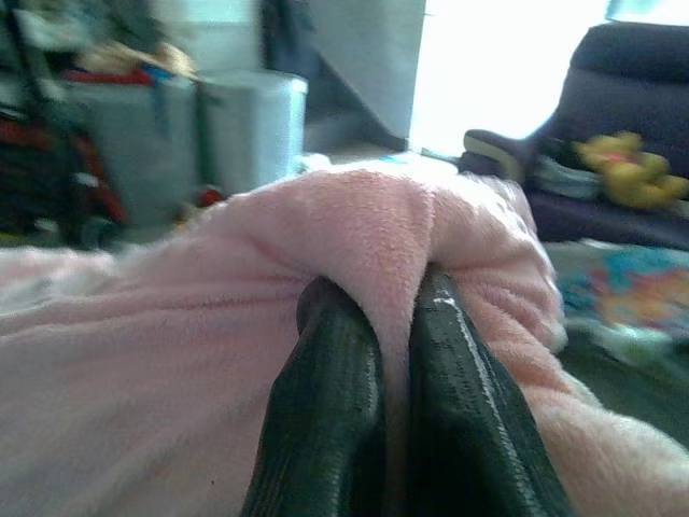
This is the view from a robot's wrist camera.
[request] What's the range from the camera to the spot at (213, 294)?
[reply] Approx. 10.9 cm.
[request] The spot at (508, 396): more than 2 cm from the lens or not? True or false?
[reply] True.
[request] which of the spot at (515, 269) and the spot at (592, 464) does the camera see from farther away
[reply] The spot at (515, 269).
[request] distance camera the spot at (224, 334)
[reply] Approx. 10.4 cm.
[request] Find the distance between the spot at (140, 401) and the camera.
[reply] Approx. 9.6 cm.
